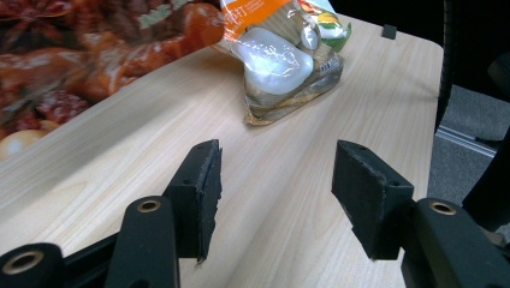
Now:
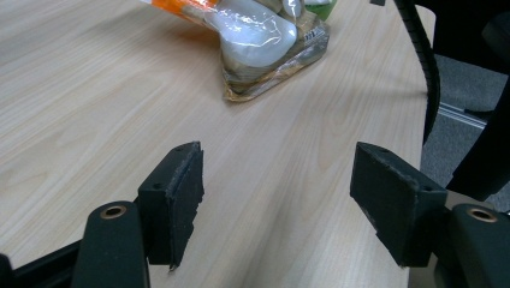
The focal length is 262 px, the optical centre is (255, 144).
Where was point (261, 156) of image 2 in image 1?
[278, 176]
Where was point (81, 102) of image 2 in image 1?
[116, 119]
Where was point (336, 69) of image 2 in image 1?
[348, 97]
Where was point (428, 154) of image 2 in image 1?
[438, 180]
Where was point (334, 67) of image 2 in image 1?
[347, 96]
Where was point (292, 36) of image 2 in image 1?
[309, 67]
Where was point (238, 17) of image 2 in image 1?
[261, 48]
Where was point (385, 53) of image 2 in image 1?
[395, 84]
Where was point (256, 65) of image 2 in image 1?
[276, 92]
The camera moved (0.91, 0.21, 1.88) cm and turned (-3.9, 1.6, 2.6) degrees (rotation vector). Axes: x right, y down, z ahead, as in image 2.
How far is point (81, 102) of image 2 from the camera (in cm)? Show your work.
Same point in image 1: (116, 119)
Lens distortion: small
Corrected for the turn = (116, 119) rotated by (3.9, -1.6, -2.6) degrees = (104, 107)
Parallax in x = 104 - 81 = 23 px
Pixels from centre = 104 - 255 = -151 px
Depth = (focal length * move right - pixels from centre * move ahead) / parallax = (262 * 0.91 - (-151) * 1.88) / 23 = (238.42 - (-283.88)) / 23 = 522.3 / 23 = 22.7 cm
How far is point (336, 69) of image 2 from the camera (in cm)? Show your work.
Same point in image 1: (348, 97)
Lens distortion: small
Corrected for the turn = (348, 97) rotated by (3.9, -1.6, -2.6) degrees = (339, 75)
Parallax in y = 75 - 69 = 6 px, too small to triangulate
Depth by eye ~ 27.5 cm
